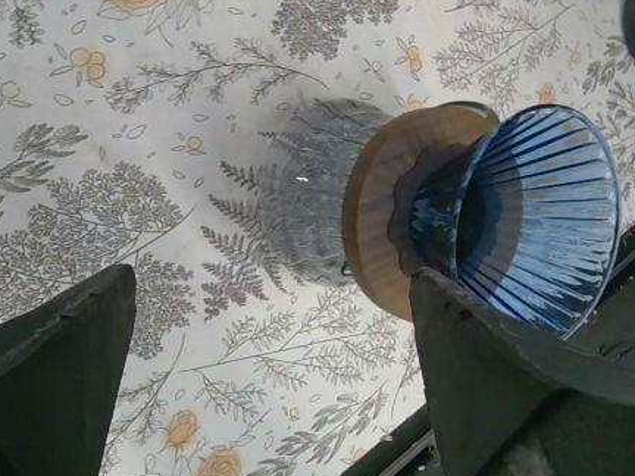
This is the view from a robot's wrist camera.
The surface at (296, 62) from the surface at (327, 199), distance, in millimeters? About 83 mm apart.
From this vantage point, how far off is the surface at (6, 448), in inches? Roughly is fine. About 3 in.
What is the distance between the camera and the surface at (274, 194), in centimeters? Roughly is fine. Roughly 34 cm from the viewpoint.
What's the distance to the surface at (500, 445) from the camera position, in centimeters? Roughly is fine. Depth: 9 cm.
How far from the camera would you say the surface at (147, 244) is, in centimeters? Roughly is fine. Roughly 30 cm.
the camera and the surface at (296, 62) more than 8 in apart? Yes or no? Yes
